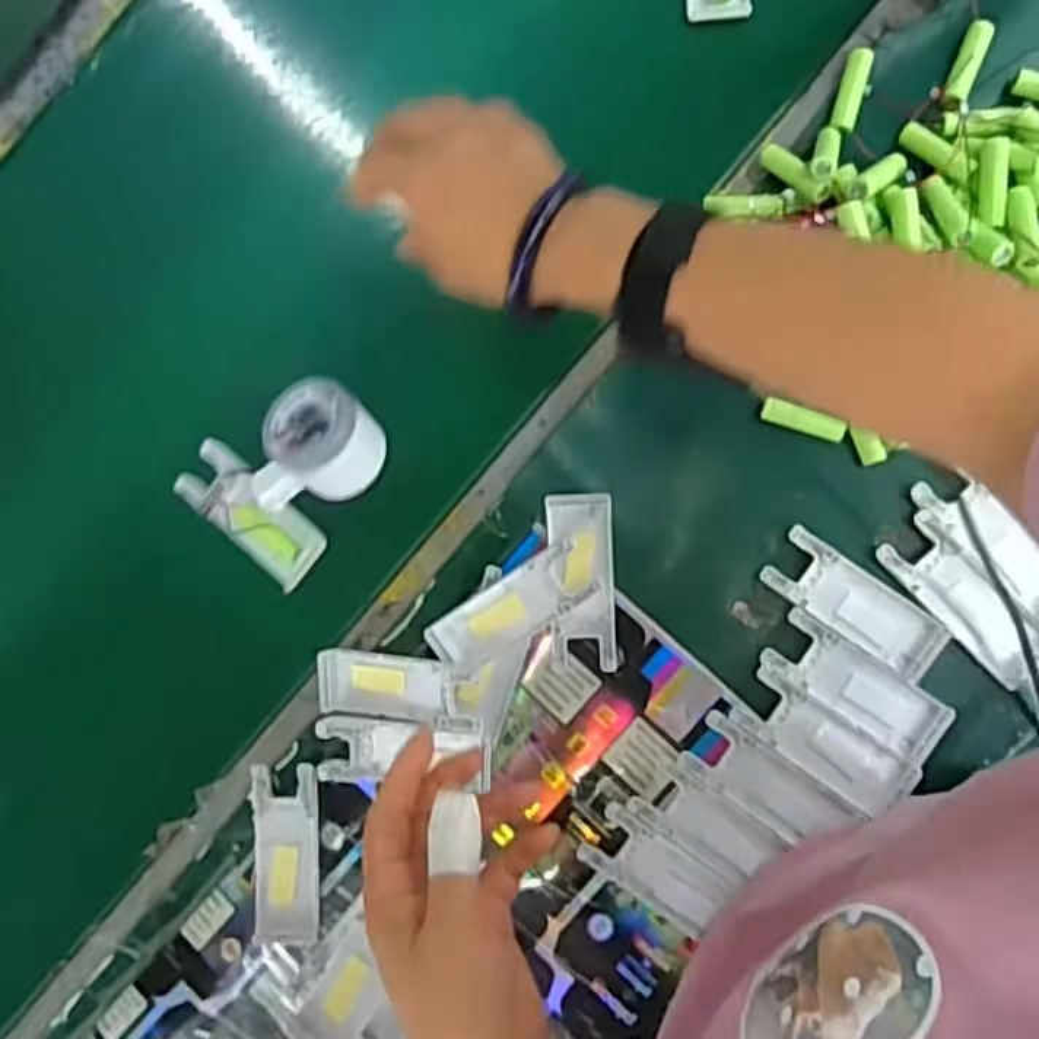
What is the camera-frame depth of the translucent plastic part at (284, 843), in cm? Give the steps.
Opposite edges: (298, 764), (303, 945)
Actual size across the view ≈ 11.1 cm
Size in pixels = √((303 - 298)² + (945 - 764)²) = 181 px
Focal length ≈ 900 px
Distance from the camera = focal length × actual size / size in pixels = 900 × 11.1 / 181 = 55.2 cm
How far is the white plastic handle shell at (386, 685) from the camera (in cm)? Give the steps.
Opposite edges: (319, 702), (473, 716)
Actual size across the view ≈ 9.3 cm
Size in pixels = √((473 - 319)² + (716 - 702)²) = 155 px
Distance from the camera = focal length × actual size / size in pixels = 900 × 9.3 / 155 = 54.0 cm
